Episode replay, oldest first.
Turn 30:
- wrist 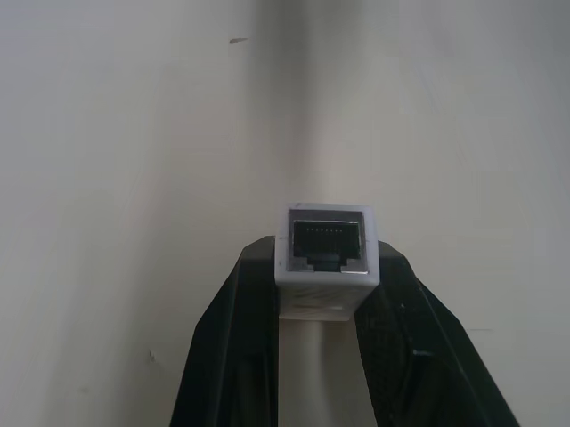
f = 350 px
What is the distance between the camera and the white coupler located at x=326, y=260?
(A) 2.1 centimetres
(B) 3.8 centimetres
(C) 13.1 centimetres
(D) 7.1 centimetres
D
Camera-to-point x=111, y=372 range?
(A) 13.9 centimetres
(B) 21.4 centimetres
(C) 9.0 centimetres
C
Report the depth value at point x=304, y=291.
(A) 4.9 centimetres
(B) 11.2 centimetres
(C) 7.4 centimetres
C
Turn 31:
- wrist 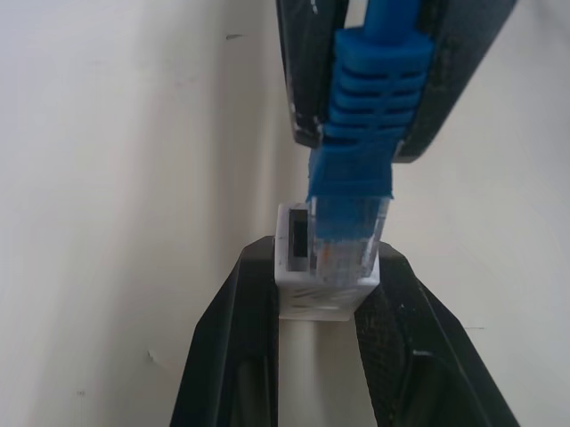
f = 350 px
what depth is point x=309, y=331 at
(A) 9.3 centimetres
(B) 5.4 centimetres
A
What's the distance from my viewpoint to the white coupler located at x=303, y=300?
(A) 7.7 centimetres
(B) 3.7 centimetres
A
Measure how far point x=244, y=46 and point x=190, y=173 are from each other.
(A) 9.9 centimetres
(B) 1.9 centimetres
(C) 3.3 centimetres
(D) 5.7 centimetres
D
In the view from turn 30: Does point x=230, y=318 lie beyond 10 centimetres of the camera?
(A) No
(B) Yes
A
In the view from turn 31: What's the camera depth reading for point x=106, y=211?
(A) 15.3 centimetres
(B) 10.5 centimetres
B
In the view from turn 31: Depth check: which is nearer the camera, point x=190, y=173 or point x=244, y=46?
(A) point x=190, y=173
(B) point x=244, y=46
A
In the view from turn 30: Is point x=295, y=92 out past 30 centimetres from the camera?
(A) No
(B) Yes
A
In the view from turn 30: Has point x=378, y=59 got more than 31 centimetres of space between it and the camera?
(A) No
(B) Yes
A
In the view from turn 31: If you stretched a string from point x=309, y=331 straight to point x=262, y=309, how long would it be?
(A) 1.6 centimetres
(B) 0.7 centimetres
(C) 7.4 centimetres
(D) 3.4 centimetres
D
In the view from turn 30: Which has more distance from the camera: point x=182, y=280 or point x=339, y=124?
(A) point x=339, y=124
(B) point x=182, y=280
A
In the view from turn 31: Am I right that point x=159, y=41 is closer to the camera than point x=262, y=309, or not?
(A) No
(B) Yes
A
